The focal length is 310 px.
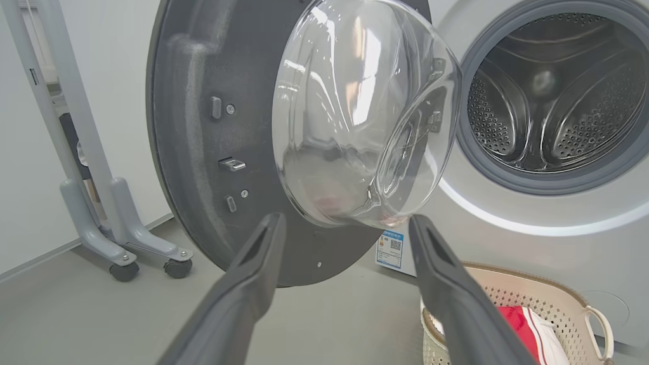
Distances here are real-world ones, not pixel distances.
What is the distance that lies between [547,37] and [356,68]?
66.9cm

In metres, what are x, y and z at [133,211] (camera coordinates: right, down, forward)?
(-0.467, 0.073, 0.798)

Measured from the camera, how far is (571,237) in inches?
19.70

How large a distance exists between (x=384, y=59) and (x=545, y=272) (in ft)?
1.719

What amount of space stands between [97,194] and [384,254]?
72.2 cm

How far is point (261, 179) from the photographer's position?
27.9 cm

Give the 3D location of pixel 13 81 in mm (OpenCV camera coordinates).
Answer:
(-646, -211, 677)

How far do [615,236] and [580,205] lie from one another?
71mm

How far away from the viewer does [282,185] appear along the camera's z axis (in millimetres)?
301

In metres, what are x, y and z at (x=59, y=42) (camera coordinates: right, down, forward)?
(-0.506, -0.268, 0.626)

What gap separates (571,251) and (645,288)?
0.444 ft

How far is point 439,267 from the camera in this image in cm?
7.7

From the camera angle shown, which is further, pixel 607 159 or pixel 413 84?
pixel 607 159

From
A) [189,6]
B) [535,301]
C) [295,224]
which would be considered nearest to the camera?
[189,6]

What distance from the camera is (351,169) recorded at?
30.1 centimetres

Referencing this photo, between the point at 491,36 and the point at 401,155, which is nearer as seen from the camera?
the point at 401,155

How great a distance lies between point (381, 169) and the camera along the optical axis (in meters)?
0.318

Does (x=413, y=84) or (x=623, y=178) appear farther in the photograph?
(x=623, y=178)

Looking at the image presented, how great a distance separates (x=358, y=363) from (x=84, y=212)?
75.2cm

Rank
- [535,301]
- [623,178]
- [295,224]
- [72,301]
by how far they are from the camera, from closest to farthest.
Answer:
[295,224] → [623,178] → [535,301] → [72,301]

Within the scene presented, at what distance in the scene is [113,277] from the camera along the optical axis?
0.759 m

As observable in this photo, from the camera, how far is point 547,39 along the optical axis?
68.0 centimetres

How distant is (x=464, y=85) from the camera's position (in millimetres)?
523
